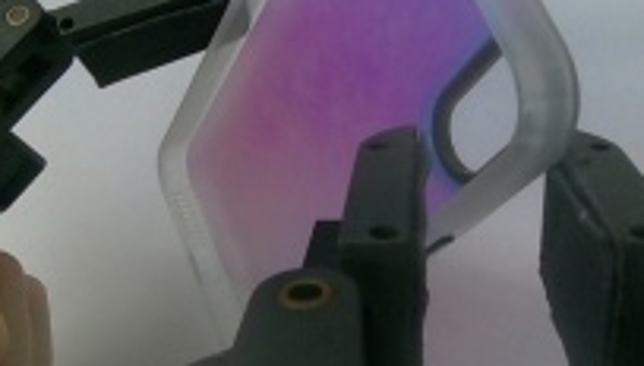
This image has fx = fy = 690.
Checking: how far is the spot at column 411, row 266 from my camera right now?
(A) 3.0 inches
(B) 1.4 inches
(C) 6.3 inches
Answer: (A)
Kindly provide the distance between the spot at column 566, row 272 and the spot at column 440, row 317.
(A) 15.1 inches
(B) 5.2 inches
(C) 8.9 inches
Answer: (B)
What's the distance from my viewpoint to the spot at column 557, row 64?
(A) 1.9 inches
(B) 3.6 inches
(C) 6.6 inches
Answer: (B)
Which has the lower depth value, the spot at column 440, row 317 or the spot at column 326, row 313?
(A) the spot at column 326, row 313
(B) the spot at column 440, row 317
Answer: (A)
the spot at column 134, row 11 vs the spot at column 566, row 272, which is further away
(A) the spot at column 134, row 11
(B) the spot at column 566, row 272
Answer: (A)
Based on this photo, what's the distance between the spot at column 134, row 11 and the spot at column 411, row 266?
(A) 2.7 inches
(B) 4.6 inches
Answer: (B)
